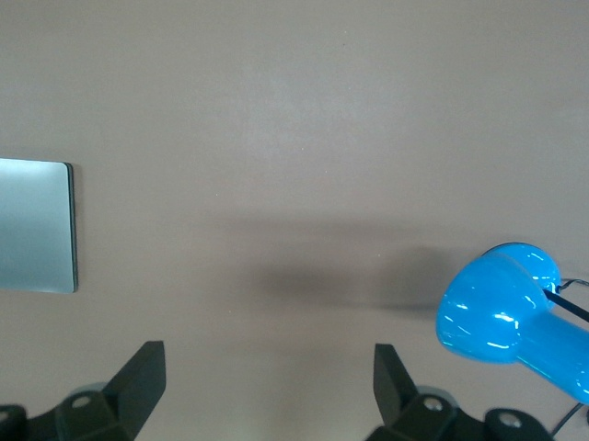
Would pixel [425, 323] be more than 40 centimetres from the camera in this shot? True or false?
True

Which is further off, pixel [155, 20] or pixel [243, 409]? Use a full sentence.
Between pixel [243, 409] and pixel [155, 20], the one that lies farther from the camera is pixel [243, 409].

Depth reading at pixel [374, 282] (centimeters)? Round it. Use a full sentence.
In camera coordinates, pixel [374, 282] has a depth of 56 centimetres.

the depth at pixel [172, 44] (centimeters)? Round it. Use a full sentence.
The estimated depth of pixel [172, 44] from the camera is 51 centimetres.

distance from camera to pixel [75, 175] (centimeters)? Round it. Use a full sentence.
Pixel [75, 175] is at a depth of 55 centimetres.

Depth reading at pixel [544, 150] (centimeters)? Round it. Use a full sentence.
The z-distance from the camera to pixel [544, 150] is 52 centimetres.

